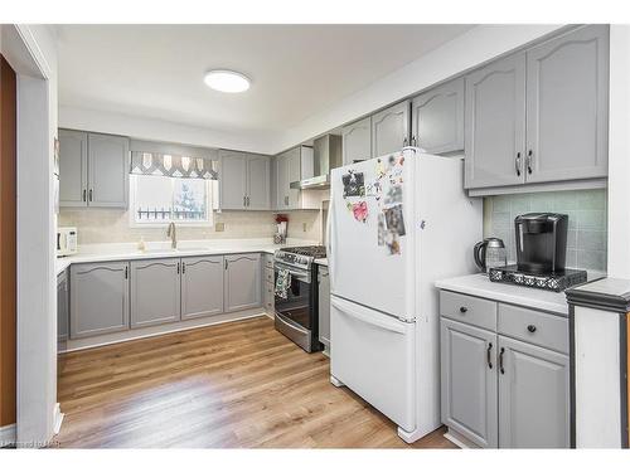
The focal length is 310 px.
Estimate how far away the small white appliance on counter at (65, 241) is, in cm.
299.6
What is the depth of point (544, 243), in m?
1.632
